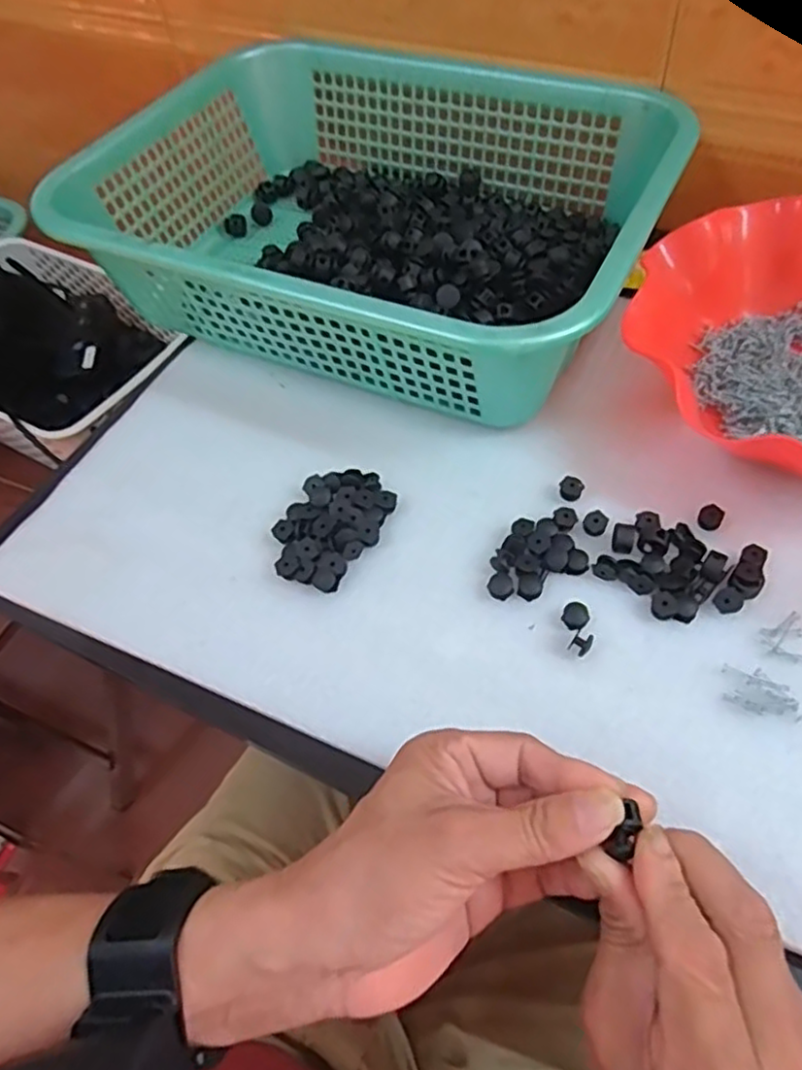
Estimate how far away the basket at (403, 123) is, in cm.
49.6
